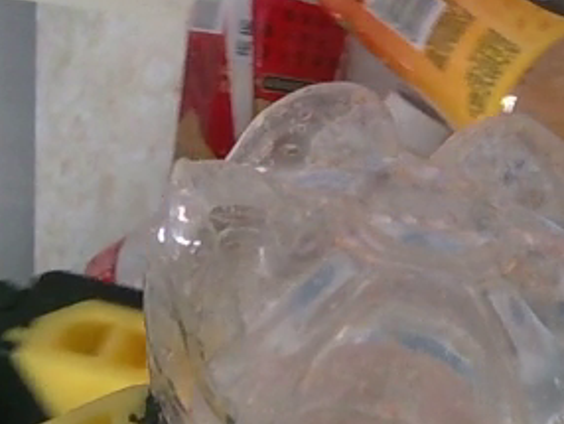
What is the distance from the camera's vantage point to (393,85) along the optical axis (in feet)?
1.13

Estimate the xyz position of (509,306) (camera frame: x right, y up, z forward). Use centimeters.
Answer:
(2.4, -1.0, 8.1)

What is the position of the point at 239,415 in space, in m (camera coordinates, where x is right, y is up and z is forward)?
(-0.004, -0.020, 0.080)

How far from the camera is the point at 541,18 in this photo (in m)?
0.21

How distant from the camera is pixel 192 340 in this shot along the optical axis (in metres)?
0.09

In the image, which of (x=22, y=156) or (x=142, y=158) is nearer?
(x=142, y=158)

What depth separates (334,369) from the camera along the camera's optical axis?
79 mm

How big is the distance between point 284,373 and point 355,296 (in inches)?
0.41

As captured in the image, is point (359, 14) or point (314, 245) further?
point (359, 14)

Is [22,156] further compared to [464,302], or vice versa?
[22,156]

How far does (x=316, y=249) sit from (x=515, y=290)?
2.2cm

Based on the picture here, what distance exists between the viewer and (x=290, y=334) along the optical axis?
8.2cm

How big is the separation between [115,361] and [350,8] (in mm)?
156

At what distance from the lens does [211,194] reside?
0.295ft

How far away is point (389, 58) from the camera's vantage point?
0.876ft

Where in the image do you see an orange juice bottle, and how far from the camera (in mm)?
[533,75], 207 mm

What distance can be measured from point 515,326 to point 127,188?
523 millimetres

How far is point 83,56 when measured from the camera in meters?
0.67

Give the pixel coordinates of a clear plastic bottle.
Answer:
(415, 330)
